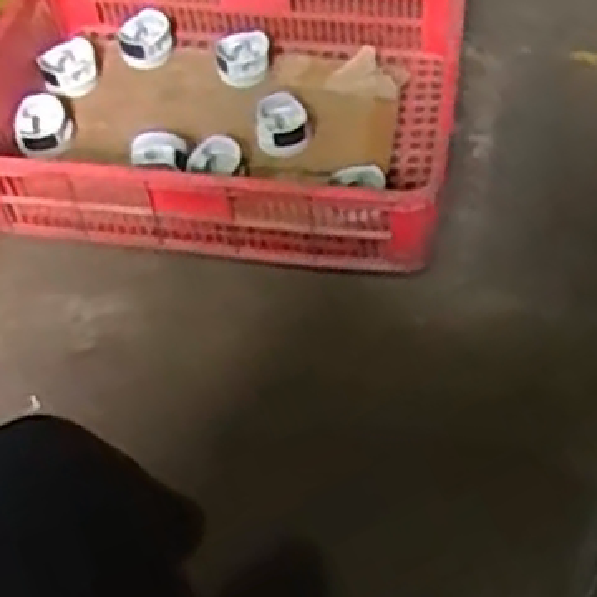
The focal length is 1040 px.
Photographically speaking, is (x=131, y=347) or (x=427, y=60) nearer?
(x=131, y=347)

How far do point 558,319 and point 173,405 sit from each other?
1.542 ft

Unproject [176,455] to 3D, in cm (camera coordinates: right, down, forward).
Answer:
(-13.8, 17.8, 122.2)

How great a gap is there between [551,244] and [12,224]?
676 millimetres

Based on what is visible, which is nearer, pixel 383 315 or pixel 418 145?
pixel 383 315

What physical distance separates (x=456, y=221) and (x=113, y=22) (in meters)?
0.604

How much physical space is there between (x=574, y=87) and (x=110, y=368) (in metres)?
0.771

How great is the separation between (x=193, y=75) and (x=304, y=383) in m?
0.505

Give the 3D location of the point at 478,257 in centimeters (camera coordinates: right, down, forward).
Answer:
(22.9, -5.1, 131.2)

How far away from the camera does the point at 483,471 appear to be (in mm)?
1200

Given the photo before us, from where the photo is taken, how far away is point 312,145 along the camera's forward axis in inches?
55.32

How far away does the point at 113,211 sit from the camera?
4.293 feet

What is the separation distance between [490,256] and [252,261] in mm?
299

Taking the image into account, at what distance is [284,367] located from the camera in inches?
49.97

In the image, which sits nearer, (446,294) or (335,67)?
(446,294)

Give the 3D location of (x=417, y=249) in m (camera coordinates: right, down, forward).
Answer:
(0.147, -0.061, 1.285)

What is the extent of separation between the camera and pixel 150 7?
1.525 metres

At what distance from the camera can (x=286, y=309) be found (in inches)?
50.81

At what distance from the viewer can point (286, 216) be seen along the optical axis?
4.182 ft

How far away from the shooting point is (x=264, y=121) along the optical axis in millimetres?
1400

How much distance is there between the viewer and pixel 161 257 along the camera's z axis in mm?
1306
